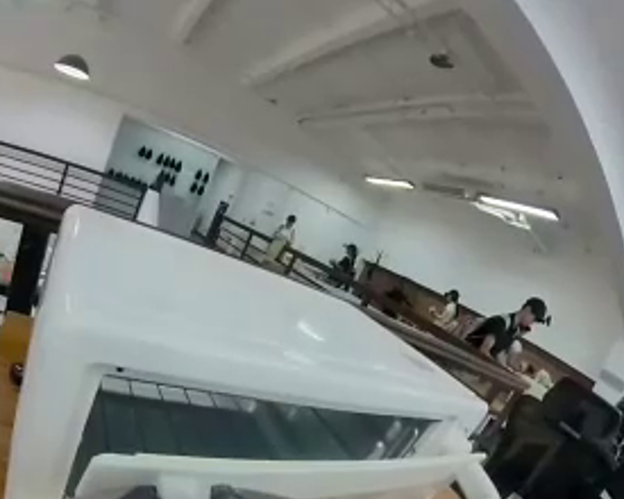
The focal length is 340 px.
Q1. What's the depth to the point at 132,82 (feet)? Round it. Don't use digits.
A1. seventeen feet

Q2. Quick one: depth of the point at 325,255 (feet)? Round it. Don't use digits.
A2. twenty-five feet

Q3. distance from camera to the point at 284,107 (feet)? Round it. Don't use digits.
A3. twenty-two feet

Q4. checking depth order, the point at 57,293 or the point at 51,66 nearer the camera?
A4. the point at 57,293

